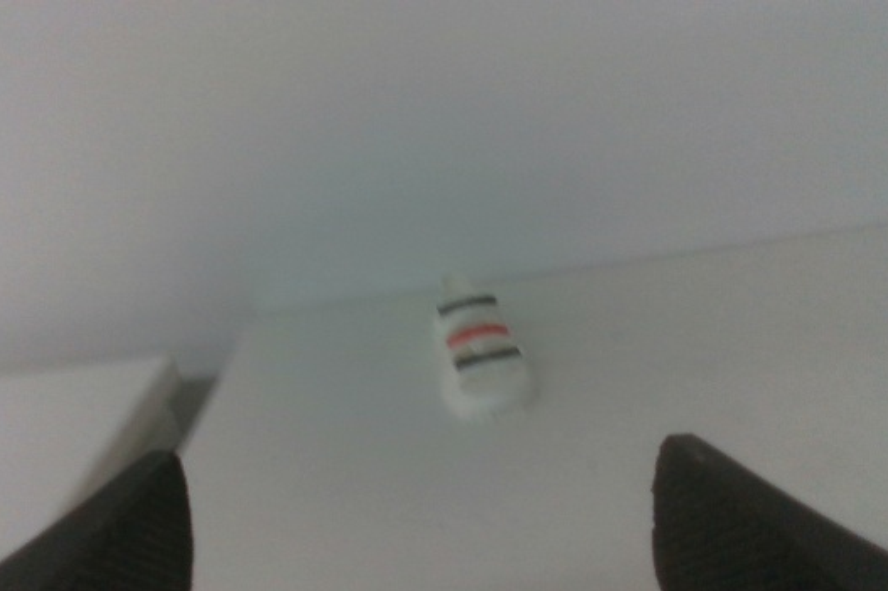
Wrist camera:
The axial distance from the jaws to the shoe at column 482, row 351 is 32.7 cm.
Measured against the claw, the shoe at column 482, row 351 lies right.
